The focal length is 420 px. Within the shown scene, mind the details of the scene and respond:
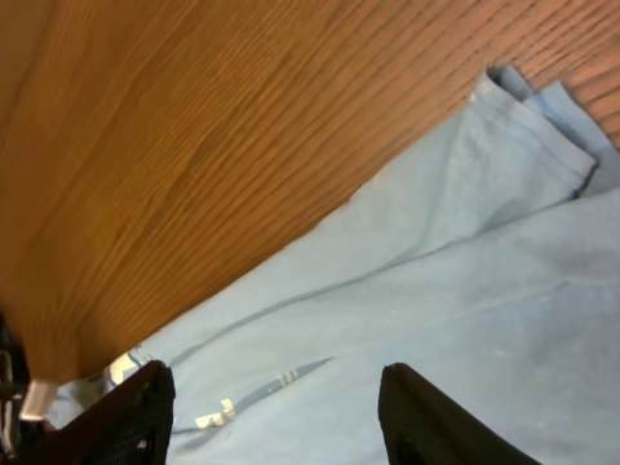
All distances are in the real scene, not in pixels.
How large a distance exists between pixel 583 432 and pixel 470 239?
11.6 centimetres

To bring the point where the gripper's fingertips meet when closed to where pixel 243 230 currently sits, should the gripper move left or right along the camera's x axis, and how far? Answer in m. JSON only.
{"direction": "left", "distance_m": 0.047}

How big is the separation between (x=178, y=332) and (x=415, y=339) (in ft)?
0.769

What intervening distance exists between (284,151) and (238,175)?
0.049m

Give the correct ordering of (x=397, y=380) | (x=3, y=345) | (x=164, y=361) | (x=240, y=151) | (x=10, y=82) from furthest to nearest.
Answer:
1. (x=3, y=345)
2. (x=10, y=82)
3. (x=164, y=361)
4. (x=240, y=151)
5. (x=397, y=380)

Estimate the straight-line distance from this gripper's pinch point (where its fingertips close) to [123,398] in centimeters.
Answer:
3.5

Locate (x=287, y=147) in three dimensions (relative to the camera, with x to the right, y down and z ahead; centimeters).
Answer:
(-1.7, -6.2, 30.7)

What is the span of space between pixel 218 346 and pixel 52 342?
1.153ft

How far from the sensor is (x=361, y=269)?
285 mm

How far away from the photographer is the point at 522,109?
0.210 m

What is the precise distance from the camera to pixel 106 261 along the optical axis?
1.506 feet

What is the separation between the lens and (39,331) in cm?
58.7

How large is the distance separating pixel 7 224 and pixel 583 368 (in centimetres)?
70.7

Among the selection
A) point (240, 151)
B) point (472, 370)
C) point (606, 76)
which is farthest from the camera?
point (240, 151)

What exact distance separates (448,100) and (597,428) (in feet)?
0.629

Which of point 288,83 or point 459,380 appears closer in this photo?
point 459,380

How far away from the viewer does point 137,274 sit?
0.432 m

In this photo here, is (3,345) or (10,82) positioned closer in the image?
(10,82)

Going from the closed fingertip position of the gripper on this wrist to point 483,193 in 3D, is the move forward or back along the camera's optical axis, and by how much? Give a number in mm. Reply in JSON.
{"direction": "forward", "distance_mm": 140}

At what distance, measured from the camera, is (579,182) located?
0.217 metres

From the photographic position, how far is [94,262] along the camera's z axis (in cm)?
47.3

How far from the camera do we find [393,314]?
282 mm

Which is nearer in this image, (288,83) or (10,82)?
(288,83)

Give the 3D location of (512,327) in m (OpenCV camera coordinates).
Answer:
(0.113, 0.053, 0.244)

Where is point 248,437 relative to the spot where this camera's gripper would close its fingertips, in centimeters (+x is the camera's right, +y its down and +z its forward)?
(-4.7, 14.7, 27.3)

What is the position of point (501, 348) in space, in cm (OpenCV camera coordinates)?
(10.9, 6.6, 24.9)

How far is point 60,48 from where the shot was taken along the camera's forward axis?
0.446m
